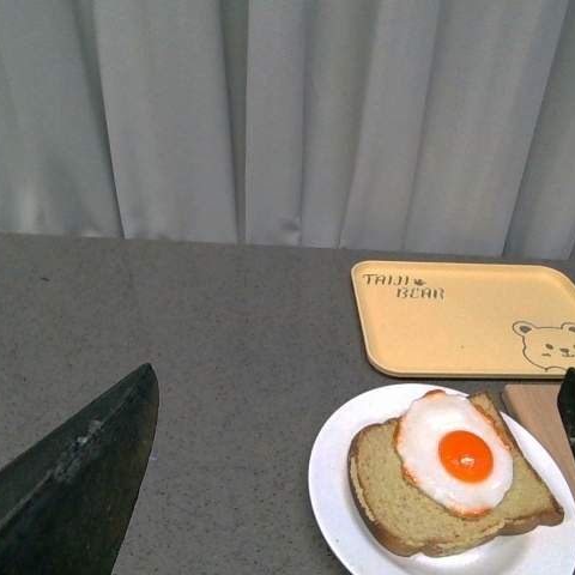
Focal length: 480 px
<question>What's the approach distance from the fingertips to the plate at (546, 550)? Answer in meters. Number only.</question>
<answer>0.118</answer>
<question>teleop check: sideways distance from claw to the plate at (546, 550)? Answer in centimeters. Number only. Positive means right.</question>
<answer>+15.5</answer>
